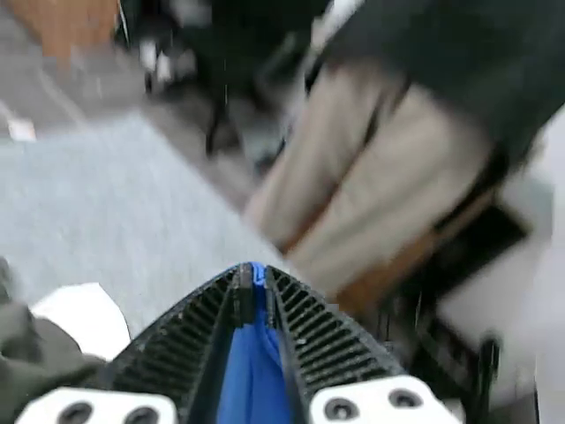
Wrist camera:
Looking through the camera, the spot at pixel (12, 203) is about 515 millimeters away.
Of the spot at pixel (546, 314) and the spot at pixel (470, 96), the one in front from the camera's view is the spot at pixel (470, 96).
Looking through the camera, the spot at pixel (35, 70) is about 1763 millimeters away.
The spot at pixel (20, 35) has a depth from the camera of 1892 millimeters.
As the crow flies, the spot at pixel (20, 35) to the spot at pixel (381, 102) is 1942 millimeters.
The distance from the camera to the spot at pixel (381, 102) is 667 millimeters.
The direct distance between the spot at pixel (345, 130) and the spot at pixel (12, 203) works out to 525 millimeters.
